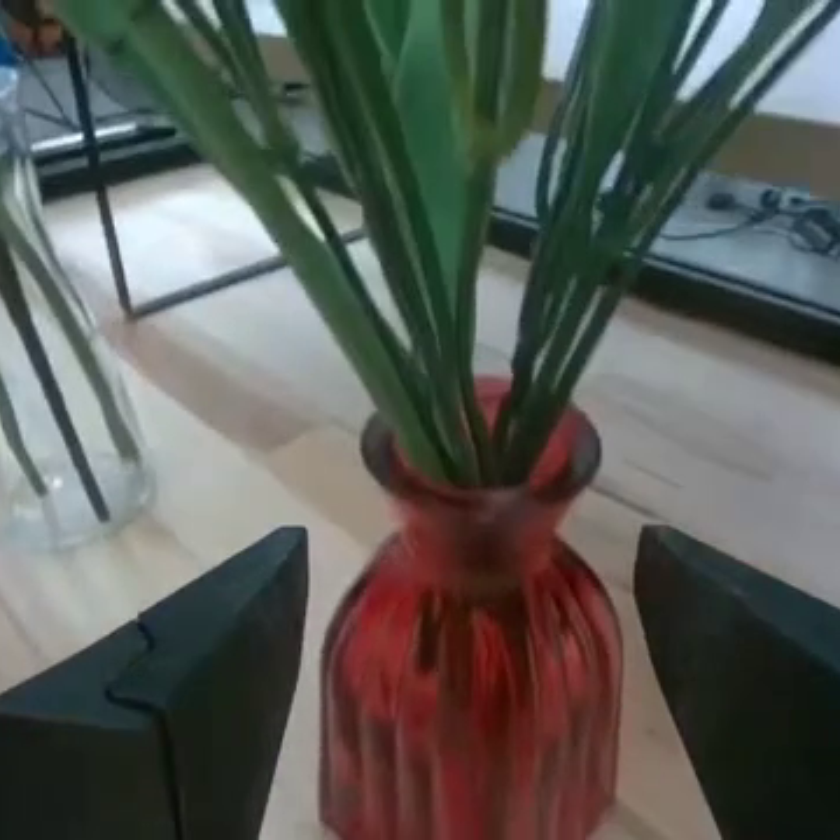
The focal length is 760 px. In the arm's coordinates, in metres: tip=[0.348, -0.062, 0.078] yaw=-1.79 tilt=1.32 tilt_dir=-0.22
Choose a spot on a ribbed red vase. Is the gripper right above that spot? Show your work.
Ribbed red vase: at (467, 666)
Spot straight below the gripper: (466, 680)
Error right in the picture: about 0.001 m
Error up in the picture: about 0.002 m
Picture right, in the arm's axes = (cos(yaw), sin(yaw)) = (cos(-1.79), sin(-1.79)) = (-0.217, -0.976)
Picture up, in the arm's axes = (-sin(yaw), cos(yaw)) = (0.976, -0.217)
Move = error right * picture right + error up * picture up = 0.001 * (-0.217, -0.976) + 0.002 * (0.976, -0.217) = (0.002, -0.001) m
New position = tip + move = (0.348, -0.062) + (0.002, -0.001) = (0.350, -0.063) m
Length of the move = sqrt(0.002^2 + (-0.001)^2) = 0.002 m
Lined up (within 0.02 m)? 0.002 < 0.02, so yes
